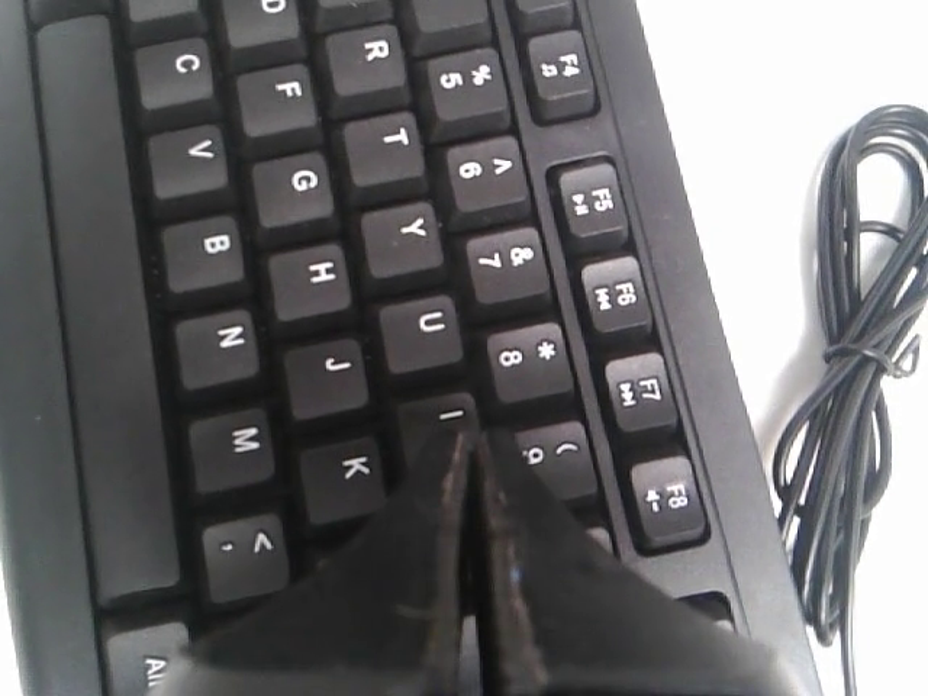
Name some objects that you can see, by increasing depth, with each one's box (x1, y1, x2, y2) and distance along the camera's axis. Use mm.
black keyboard: [0, 0, 815, 696]; 141 mm
coiled black cable: [773, 106, 928, 696]; 143 mm

